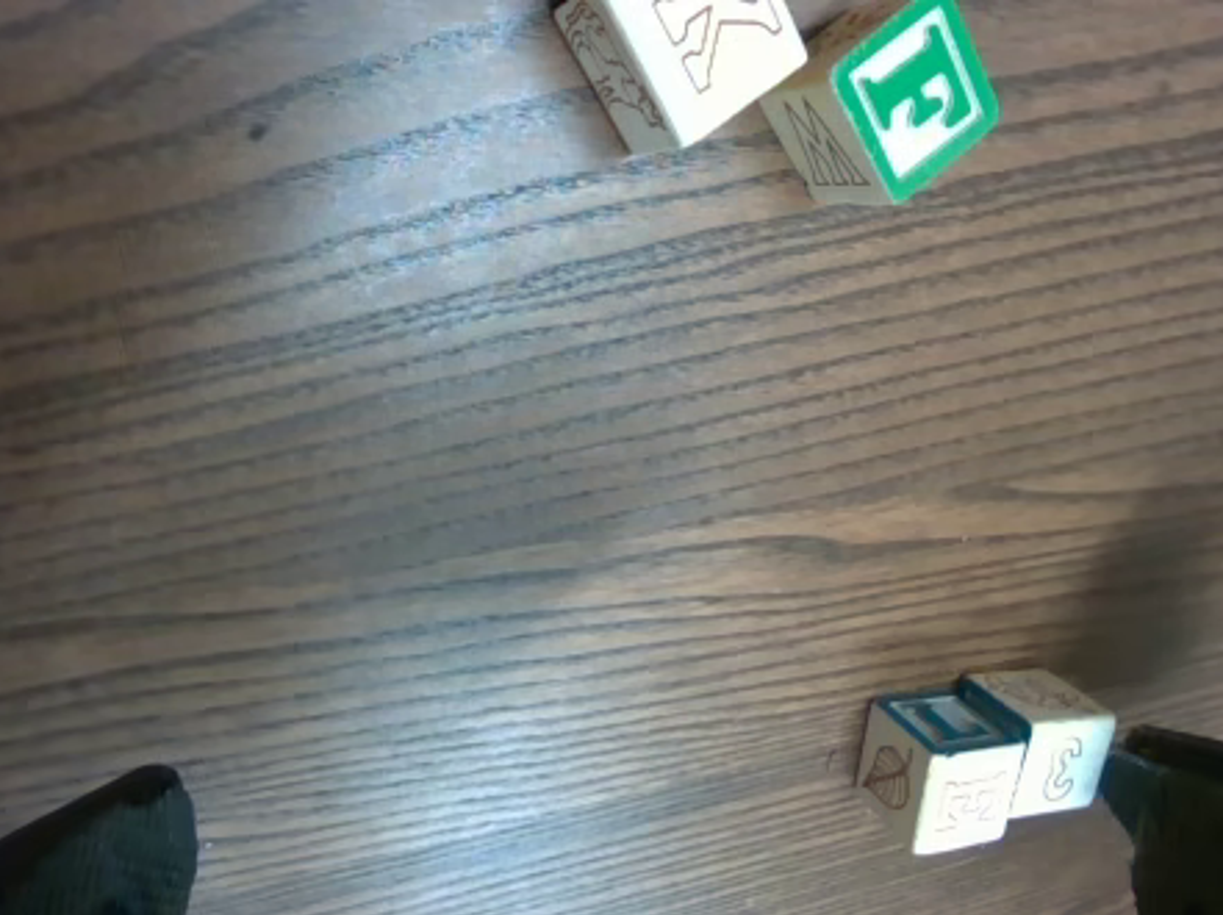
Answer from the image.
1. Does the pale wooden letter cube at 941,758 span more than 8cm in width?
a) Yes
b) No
b
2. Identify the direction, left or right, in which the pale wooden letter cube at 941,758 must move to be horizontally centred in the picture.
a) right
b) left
b
